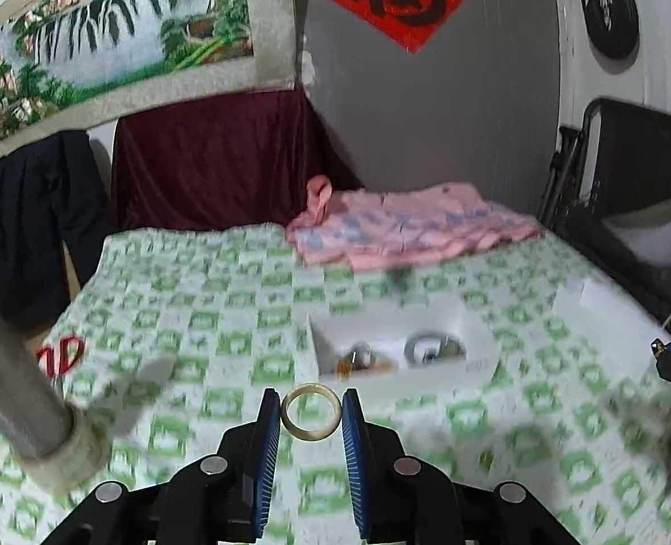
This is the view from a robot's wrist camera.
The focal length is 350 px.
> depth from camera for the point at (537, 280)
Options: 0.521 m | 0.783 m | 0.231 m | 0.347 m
0.521 m
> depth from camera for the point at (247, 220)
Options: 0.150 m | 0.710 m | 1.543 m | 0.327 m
0.710 m
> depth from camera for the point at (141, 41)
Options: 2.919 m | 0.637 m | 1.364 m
0.637 m
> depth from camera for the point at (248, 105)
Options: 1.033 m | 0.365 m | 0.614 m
0.614 m
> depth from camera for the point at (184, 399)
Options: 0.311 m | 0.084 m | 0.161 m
0.311 m
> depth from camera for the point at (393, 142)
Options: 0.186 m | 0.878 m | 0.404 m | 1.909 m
0.878 m
